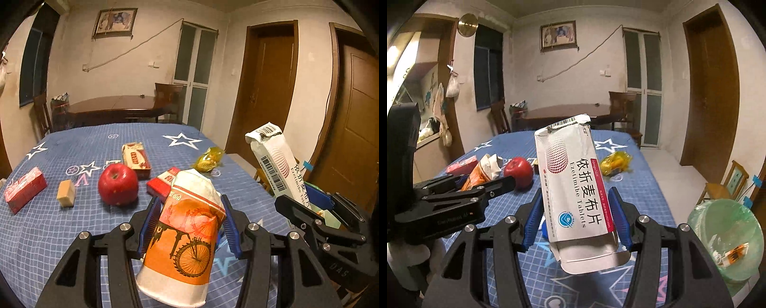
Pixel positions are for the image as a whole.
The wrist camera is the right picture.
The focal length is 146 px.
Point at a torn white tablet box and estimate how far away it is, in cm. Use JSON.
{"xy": [574, 189], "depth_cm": 10.1}
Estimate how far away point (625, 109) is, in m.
1.908
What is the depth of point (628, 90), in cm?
194.8
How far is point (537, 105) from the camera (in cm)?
221.1
